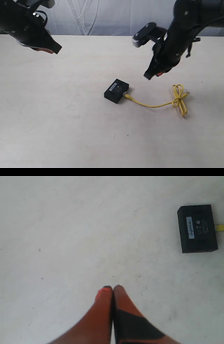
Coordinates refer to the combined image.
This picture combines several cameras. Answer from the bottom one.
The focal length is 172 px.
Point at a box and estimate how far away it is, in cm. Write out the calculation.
Location: (197, 228)
Edge pixels: (194, 205), (200, 252)
Size in pixels = √((200 − 194)² + (252 − 205)²) = 47 px
True size ≈ 8.3 cm
Distance = focal length × true size / size in pixels = 172 × 8.3 / 47 = 30.4 cm
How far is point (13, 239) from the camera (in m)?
0.338
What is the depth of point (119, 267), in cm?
31.7
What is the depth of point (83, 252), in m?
0.326
